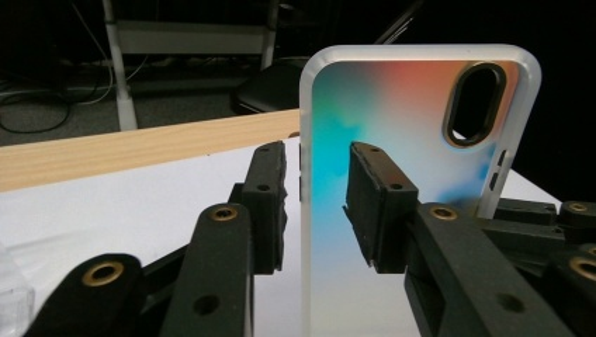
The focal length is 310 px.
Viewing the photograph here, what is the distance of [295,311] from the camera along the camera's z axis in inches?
8.89

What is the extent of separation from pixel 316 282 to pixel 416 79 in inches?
3.82

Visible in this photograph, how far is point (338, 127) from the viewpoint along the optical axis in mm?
106

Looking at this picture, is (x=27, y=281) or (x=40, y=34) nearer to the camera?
(x=27, y=281)

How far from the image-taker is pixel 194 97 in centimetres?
163.8

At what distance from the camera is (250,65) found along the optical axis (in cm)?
210.3

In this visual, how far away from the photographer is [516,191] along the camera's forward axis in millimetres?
396

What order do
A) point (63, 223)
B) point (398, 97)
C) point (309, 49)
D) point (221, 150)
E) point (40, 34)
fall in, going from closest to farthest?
point (398, 97), point (63, 223), point (221, 150), point (40, 34), point (309, 49)

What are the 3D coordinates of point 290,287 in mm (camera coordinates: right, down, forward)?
(-4, 94, 240)

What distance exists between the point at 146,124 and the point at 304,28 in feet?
3.465

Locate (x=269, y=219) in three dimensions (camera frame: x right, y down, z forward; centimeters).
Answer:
(-0.7, 1.4, 8.0)

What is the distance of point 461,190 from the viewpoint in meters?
0.120

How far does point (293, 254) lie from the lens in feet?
0.864

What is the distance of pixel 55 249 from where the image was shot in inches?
8.94

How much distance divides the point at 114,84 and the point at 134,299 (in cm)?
180.0

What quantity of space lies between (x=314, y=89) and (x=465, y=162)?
0.213ft

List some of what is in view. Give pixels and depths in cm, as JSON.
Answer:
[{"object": "case", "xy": [394, 120], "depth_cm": 10.8}]

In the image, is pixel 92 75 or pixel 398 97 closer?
pixel 398 97
